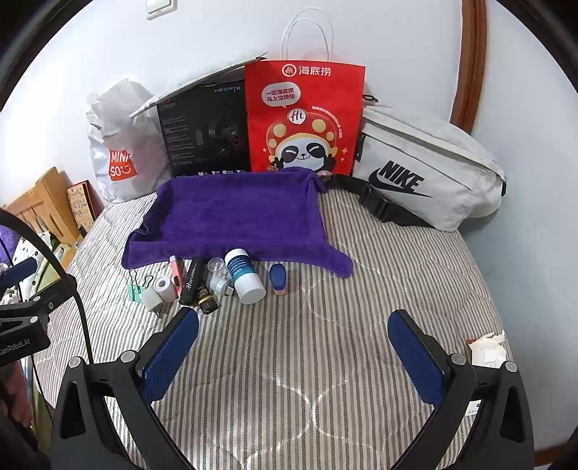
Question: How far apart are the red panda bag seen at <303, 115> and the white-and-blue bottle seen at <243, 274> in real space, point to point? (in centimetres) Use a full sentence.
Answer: The distance separating the red panda bag seen at <303, 115> and the white-and-blue bottle seen at <243, 274> is roughly 32.4 centimeters.

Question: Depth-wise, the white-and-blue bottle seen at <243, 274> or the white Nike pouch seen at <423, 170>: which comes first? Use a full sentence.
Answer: Between the white Nike pouch seen at <423, 170> and the white-and-blue bottle seen at <243, 274>, the nearer to the camera turns out to be the white-and-blue bottle.

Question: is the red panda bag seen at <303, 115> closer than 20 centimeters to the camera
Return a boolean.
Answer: false

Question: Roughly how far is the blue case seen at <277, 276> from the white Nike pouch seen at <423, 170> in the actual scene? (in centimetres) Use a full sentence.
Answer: Measured in 3D, the distance from the blue case seen at <277, 276> to the white Nike pouch seen at <423, 170> is 32.9 centimeters.

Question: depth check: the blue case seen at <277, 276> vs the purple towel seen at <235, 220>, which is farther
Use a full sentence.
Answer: Of the blue case seen at <277, 276> and the purple towel seen at <235, 220>, the one farther from the camera is the purple towel.

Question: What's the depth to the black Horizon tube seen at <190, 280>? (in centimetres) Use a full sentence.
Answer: The distance from the camera to the black Horizon tube seen at <190, 280> is 28.9 centimeters.

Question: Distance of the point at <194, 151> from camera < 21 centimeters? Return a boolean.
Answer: false

